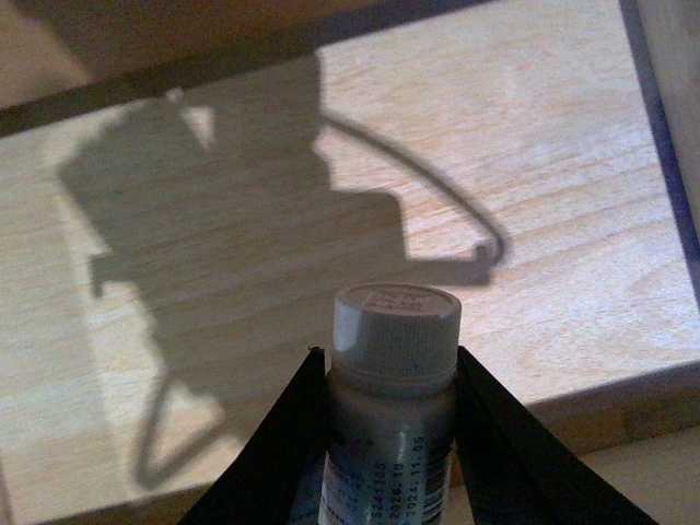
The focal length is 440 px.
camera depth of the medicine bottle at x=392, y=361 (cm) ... 8.2
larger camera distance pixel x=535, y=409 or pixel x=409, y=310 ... pixel x=535, y=409
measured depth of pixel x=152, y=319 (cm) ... 21.1
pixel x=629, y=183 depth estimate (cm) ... 19.9
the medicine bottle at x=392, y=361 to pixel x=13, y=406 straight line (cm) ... 22.5
